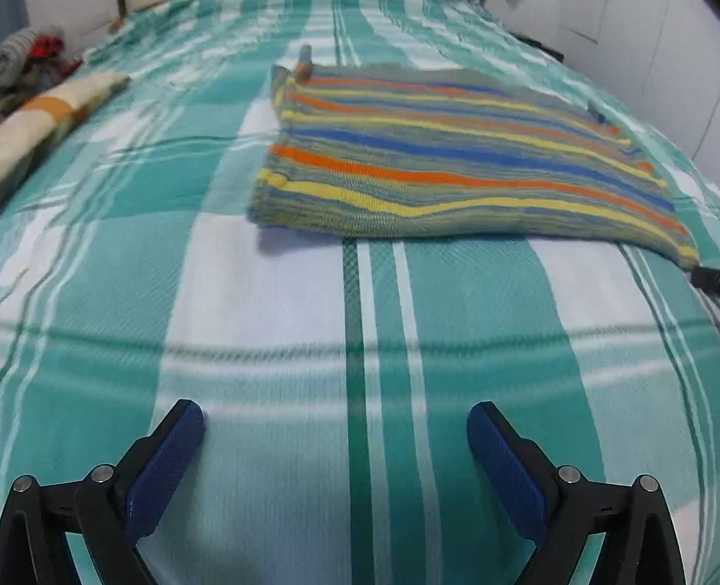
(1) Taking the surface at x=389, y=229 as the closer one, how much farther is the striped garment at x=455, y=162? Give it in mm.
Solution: 41
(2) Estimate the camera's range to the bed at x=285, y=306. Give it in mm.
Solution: 135
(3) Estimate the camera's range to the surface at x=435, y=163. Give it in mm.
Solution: 196
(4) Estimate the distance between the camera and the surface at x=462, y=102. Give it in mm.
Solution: 276
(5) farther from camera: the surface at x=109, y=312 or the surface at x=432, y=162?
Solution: surface at x=432, y=162
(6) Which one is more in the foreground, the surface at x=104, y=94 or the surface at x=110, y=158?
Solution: surface at x=110, y=158
